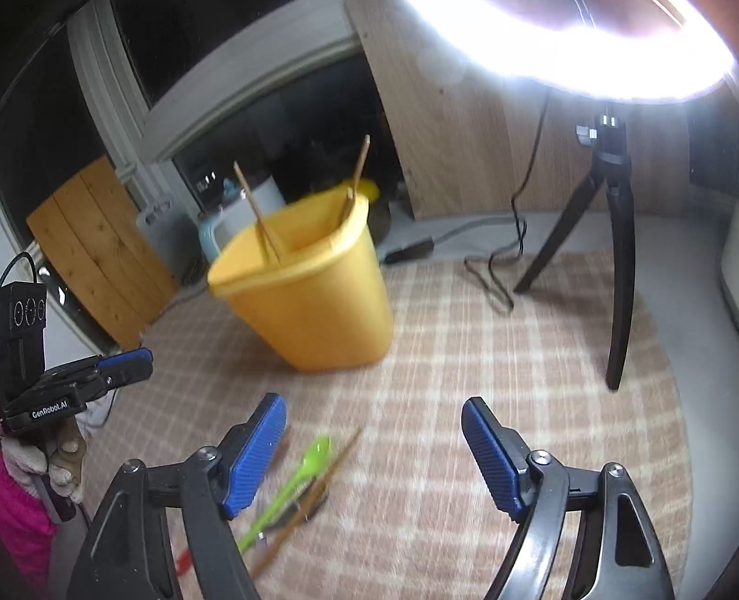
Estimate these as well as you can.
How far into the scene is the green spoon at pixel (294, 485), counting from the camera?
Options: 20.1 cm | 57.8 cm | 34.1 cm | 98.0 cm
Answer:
20.1 cm
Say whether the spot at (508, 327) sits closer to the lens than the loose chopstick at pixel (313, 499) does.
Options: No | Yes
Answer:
No
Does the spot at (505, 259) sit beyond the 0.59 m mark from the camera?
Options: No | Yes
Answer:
No
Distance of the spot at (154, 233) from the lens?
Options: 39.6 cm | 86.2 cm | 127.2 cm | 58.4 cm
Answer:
58.4 cm
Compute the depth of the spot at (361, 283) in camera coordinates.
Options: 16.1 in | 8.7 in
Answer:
8.7 in
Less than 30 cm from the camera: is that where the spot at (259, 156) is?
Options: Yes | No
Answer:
No
